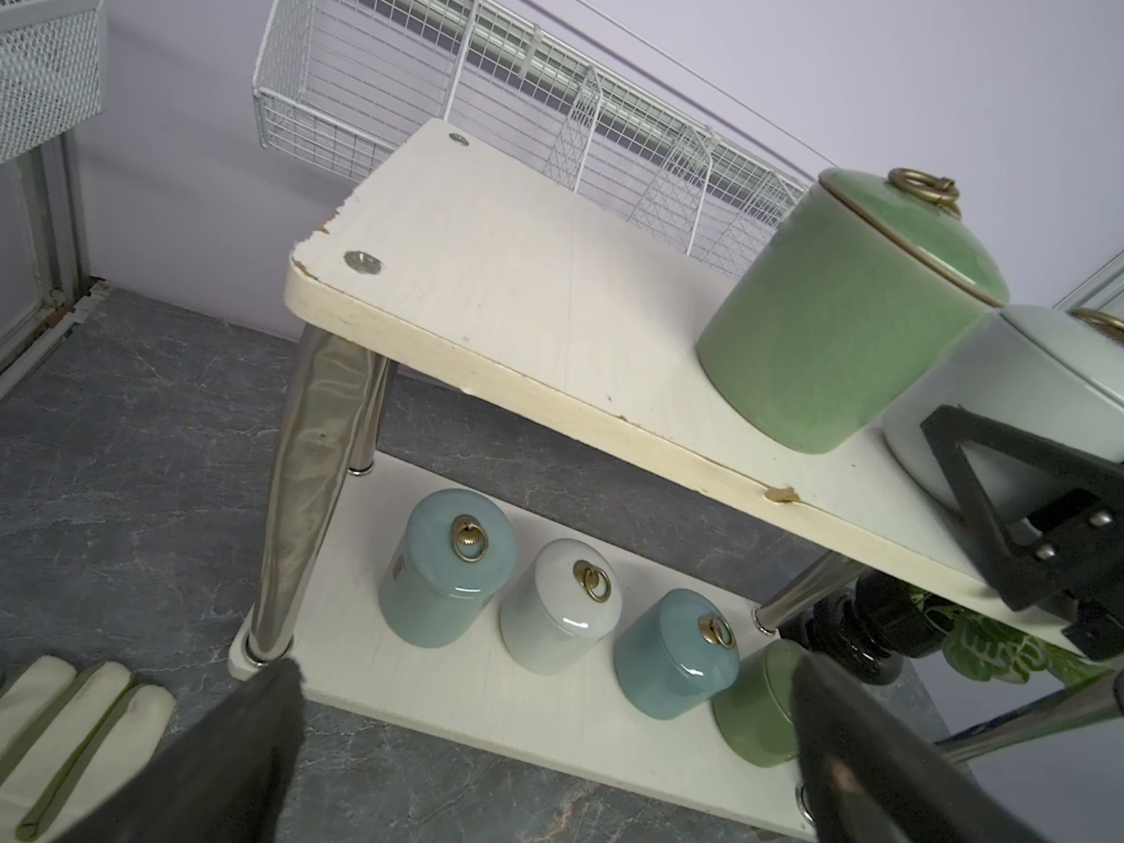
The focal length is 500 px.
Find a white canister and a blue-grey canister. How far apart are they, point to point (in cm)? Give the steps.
White canister: at (562, 610), depth ≈ 35.5 cm
Blue-grey canister: at (453, 561), depth ≈ 33.1 cm
Offset in the image plane ≈ 8.4 cm
Depth offset = 35.5 - 33.1 = 2.4 cm
Straight-line distance = √(offset in the image plane² + depth offset²) = √(8.4² + 2.4²) = 8.7 cm
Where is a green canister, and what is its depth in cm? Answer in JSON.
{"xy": [873, 281], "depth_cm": 17.3}
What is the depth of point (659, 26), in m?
0.449
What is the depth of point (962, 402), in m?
0.233
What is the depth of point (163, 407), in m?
0.478
